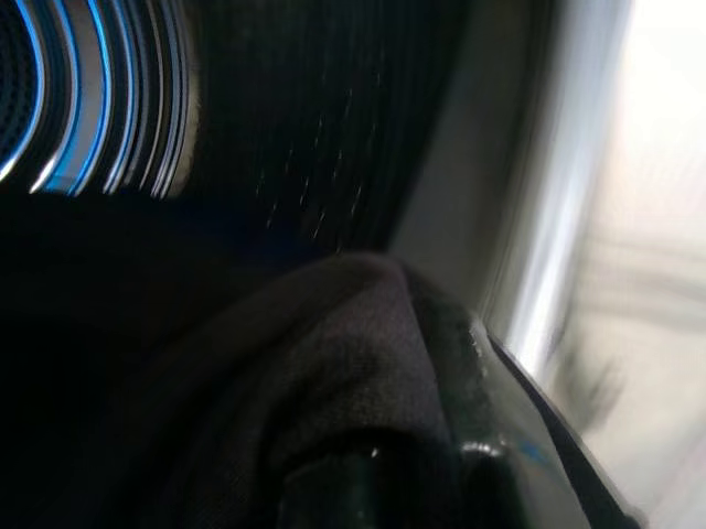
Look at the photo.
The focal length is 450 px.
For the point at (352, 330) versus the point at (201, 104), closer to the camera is the point at (352, 330).
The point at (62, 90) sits 21.2 in from the camera.
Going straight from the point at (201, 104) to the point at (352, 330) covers 20.8 in.
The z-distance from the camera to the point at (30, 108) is 21.5 in.
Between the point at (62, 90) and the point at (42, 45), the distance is 2.0 in.
